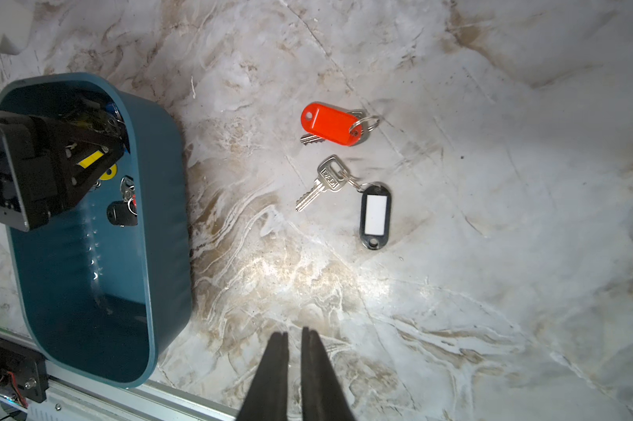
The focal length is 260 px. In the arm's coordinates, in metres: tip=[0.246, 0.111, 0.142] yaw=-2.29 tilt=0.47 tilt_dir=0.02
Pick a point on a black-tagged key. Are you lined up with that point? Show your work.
Black-tagged key: pixel (377, 198)
Spot straight below the gripper: (347, 241)
Offset right in the image ~ 0.023 m
Offset up in the image ~ 0.035 m
Image right, in the arm's axes = (cos(yaw), sin(yaw)) = (cos(-2.29), sin(-2.29)) = (-0.659, -0.752)
Image up, in the arm's axes = (-sin(yaw), cos(yaw)) = (0.752, -0.659)
Move = offset right * image right + offset up * image up = 0.023 * (-0.659, -0.752) + 0.035 * (0.752, -0.659) = (0.011, -0.040) m
Target = tip + move = (0.246, 0.111) + (0.011, -0.040) = (0.257, 0.071) m
Distance to move = sqrt(0.011**2 + (-0.040)**2) = 0.041 m
Lined up (within 0.02 m)? 0.041 >= 0.02, so no
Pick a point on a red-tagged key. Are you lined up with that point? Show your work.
Red-tagged key: pixel (325, 121)
Spot straight below the gripper: (347, 241)
Offset right in the image ~ -0.018 m
Offset up in the image ~ 0.089 m
Image right, in the arm's axes = (cos(yaw), sin(yaw)) = (cos(-2.29), sin(-2.29)) = (-0.659, -0.752)
Image up, in the arm's axes = (-sin(yaw), cos(yaw)) = (0.752, -0.659)
Move = offset right * image right + offset up * image up = -0.018 * (-0.659, -0.752) + 0.089 * (0.752, -0.659) = (0.079, -0.045) m
Target = tip + move = (0.246, 0.111) + (0.079, -0.045) = (0.325, 0.066) m
Distance to move = sqrt(0.079**2 + (-0.045)**2) = 0.091 m
Lined up (within 0.02 m)? 0.091 >= 0.02, so no
